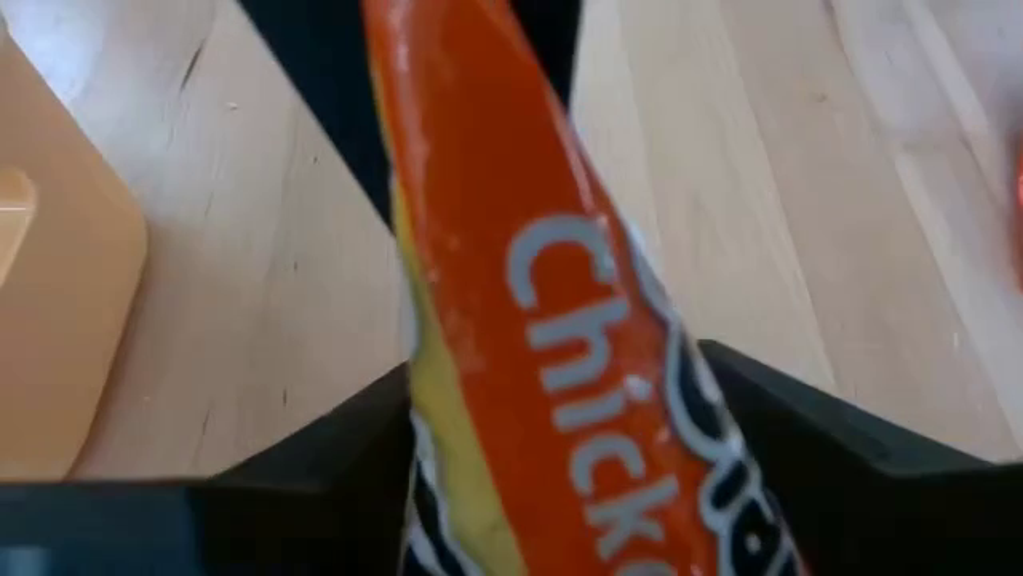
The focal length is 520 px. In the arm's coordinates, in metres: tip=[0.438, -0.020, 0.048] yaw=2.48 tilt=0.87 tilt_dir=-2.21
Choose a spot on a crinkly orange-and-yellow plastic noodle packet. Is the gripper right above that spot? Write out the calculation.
Crinkly orange-and-yellow plastic noodle packet: pixel (544, 320)
Spot straight below the gripper: (549, 437)
Error right in the image ≈ -0.006 m
Error up in the image ≈ -0.012 m (measured in the arm's xy plane; from this camera angle, the point appears above the landing spot)
Image right, in the arm's axes = (cos(yaw), sin(yaw)) = (cos(2.48), sin(2.48)) = (-0.789, 0.614)
Image up, in the arm's axes = (-sin(yaw), cos(yaw)) = (-0.614, -0.789)
Move = error right × image right + error up × image up = -0.006 × (-0.789, 0.614) + (-0.012) × (-0.614, -0.789) = (0.012, 0.006) m
Goal = tip + move = (0.438, -0.020) + (0.012, 0.006) = (0.450, -0.014) m
Distance to move = √(0.012² + 0.006²) = 0.013 m
Lined up (within 0.02 m)? 0.013 < 0.02, so yes
